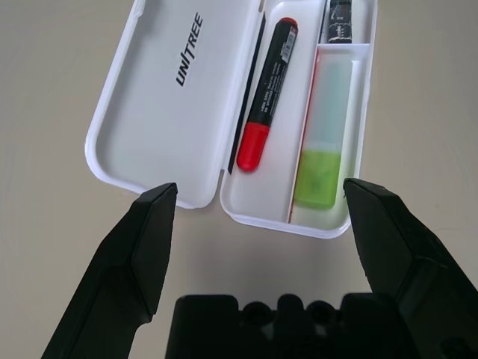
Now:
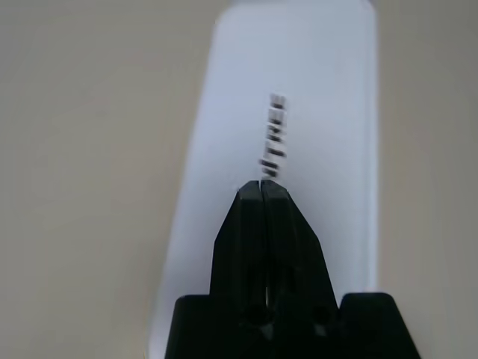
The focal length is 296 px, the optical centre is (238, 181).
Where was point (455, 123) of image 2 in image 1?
[434, 70]
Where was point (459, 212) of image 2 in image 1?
[427, 128]
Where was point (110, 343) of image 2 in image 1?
[189, 184]
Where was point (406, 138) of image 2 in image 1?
[398, 78]
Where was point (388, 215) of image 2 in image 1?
[378, 128]
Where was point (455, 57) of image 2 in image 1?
[443, 23]
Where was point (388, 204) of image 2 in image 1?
[378, 121]
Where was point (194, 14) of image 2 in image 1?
out of view
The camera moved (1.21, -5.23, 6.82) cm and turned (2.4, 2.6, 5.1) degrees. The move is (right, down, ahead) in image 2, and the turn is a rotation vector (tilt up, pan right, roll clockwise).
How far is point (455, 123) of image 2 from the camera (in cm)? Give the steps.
Same point in image 1: (434, 70)
Lens distortion: small
With the camera's turn undone = (434, 70) rotated by (-2.4, -2.6, -5.1) degrees = (403, 71)
Disparity in x = 403 - 455 = -52 px
Pixels from centre = 403 - 238 = 165 px
Depth = (focal length * move right - pixels from centre * move ahead) / disparity = (296 * 1.21 - 165 * 6.82) / (-52) = (358.16 - 1125.3) / (-52) = -767.14 / (-52) = 14.8 cm
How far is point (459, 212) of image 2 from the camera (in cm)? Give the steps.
Same point in image 1: (427, 128)
Lens distortion: small
With the camera's turn undone = (427, 128) rotated by (-2.4, -2.6, -5.1) degrees = (403, 127)
Disparity in y = 127 - 212 = -85 px
Pixels from centre = 127 - 181 = -54 px
Depth = (focal length * move down - pixels from centre * move ahead) / disparity = (296 * (-5.23) - (-54) * 6.82) / (-85) = (-1548.08 - (-368.28)) / (-85) = -1179.8 / (-85) = 13.9 cm
